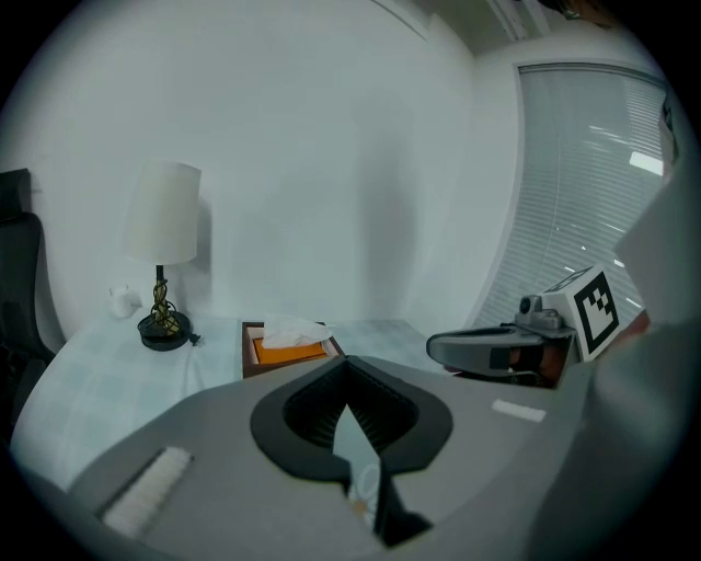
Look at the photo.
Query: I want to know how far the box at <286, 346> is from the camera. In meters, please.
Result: 0.31 metres
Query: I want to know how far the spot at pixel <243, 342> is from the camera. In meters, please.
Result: 0.27 metres
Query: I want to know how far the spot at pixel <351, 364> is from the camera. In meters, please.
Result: 0.09 metres
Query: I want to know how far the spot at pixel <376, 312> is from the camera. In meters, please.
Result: 0.72 metres
